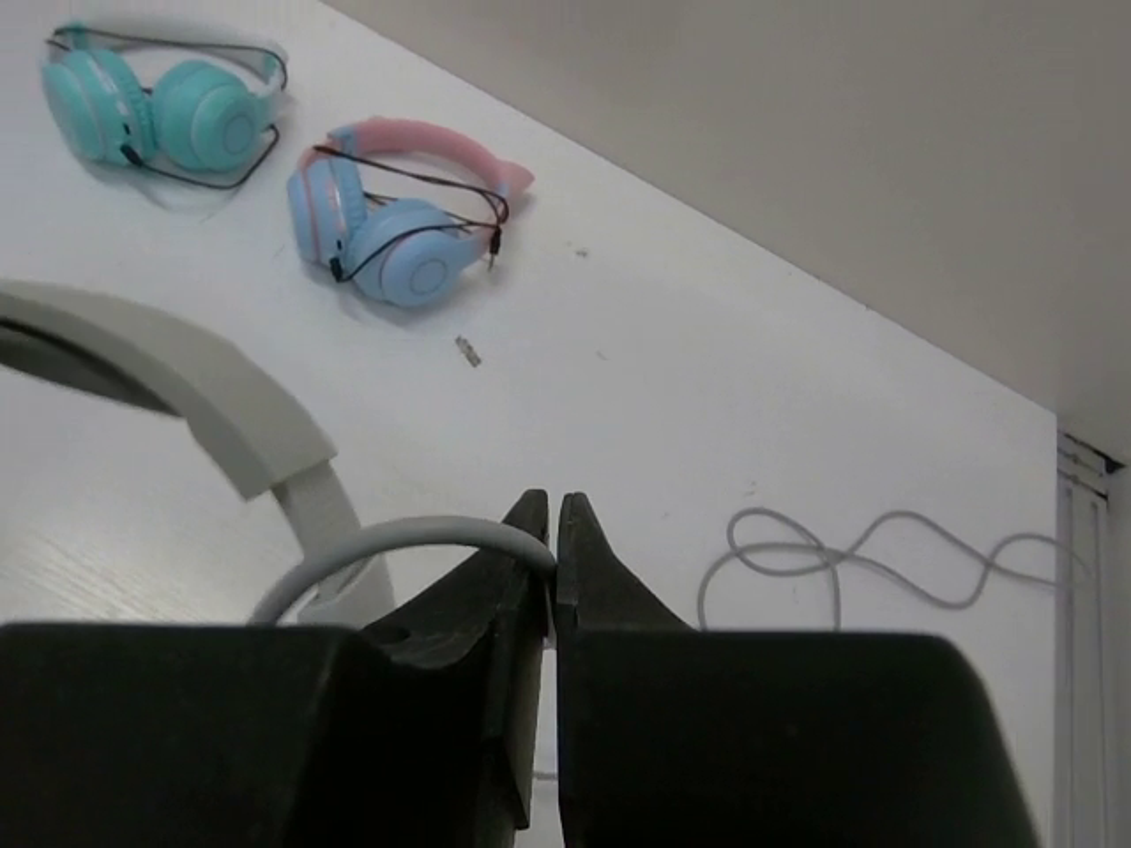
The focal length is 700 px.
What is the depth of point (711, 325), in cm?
66.1
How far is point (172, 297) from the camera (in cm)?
51.6
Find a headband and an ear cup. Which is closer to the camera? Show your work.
Headband: at (119, 30), depth ~ 61.2 cm
Ear cup: at (205, 113), depth ~ 53.2 cm
Compare the depths: 53.2 < 61.2
Closer: ear cup
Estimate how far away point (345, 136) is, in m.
0.61
